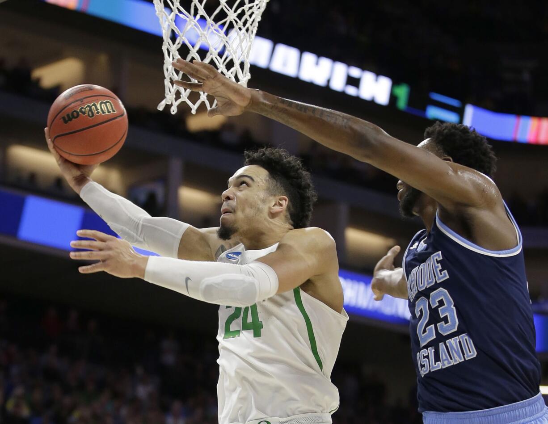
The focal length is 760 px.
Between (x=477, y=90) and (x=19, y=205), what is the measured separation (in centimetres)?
1490

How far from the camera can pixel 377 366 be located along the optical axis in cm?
2034

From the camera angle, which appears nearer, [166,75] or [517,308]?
[517,308]

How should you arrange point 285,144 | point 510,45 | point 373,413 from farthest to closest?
point 510,45 > point 285,144 > point 373,413

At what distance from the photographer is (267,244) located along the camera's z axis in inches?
152

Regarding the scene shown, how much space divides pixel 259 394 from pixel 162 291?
11298 millimetres

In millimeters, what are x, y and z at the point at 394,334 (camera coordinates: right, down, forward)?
(2685, 2740, 17000)

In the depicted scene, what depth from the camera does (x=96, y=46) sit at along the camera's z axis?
17.4 metres

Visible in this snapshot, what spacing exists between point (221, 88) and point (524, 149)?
20543mm

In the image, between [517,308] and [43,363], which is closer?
[517,308]

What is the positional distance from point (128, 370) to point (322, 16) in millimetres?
10902

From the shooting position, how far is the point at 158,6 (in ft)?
14.4

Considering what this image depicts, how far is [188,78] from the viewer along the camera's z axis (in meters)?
5.96

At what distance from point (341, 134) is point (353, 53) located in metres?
17.0

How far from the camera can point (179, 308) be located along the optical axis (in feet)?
51.9

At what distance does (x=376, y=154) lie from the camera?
3168 mm

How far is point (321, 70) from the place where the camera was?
18.6 m

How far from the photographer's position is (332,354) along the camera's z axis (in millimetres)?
3705

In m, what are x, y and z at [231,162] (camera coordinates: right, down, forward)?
(-0.94, -1.08, 16.70)

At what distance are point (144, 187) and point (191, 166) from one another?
3.72 ft

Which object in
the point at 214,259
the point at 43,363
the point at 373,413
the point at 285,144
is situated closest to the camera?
the point at 214,259

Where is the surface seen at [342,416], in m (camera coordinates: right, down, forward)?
(1.32, 3.95, 14.70)
